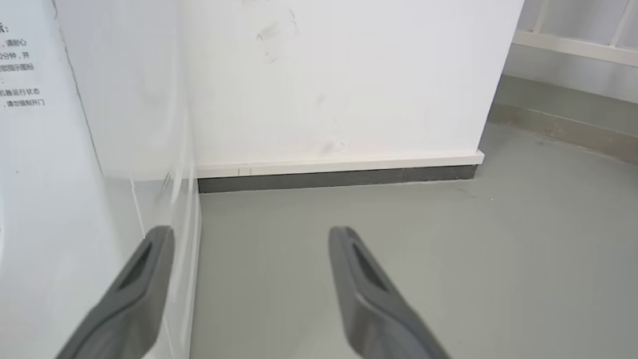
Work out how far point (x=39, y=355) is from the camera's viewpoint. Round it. 33 cm
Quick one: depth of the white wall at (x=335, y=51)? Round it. 83 cm
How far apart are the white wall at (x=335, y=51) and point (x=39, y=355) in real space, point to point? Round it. 72 cm
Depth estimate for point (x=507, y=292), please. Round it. 76 cm
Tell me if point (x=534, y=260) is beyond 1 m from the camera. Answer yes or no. no
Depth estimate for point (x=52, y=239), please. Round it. 26 cm
